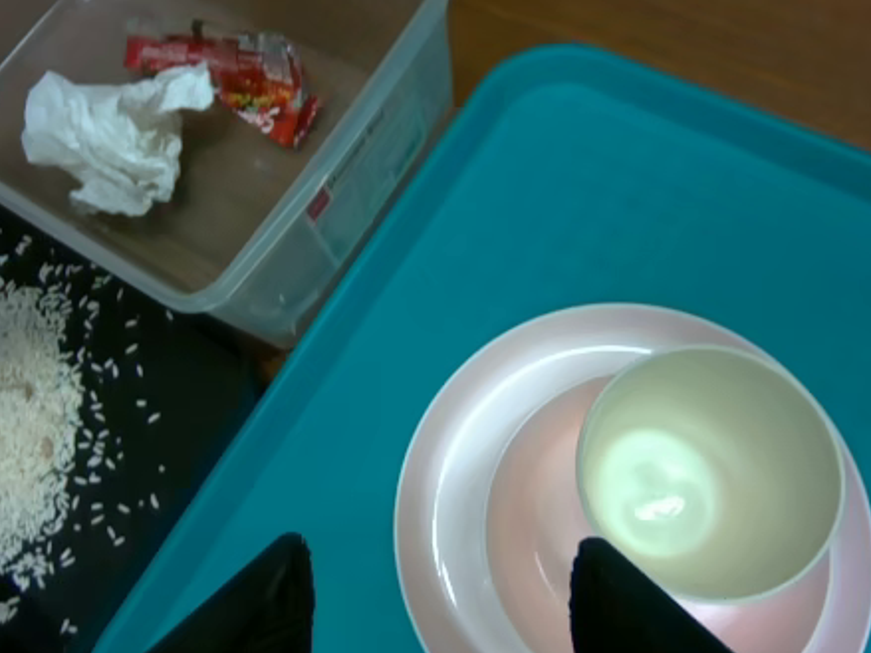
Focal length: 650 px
Distance from the fingertips to the plate at (481, 602): 19 cm.
Horizontally, the red wrapper is offset from the gripper to the left.
Looking down the gripper's axis, the fingertips are behind the teal tray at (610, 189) by 26 cm.
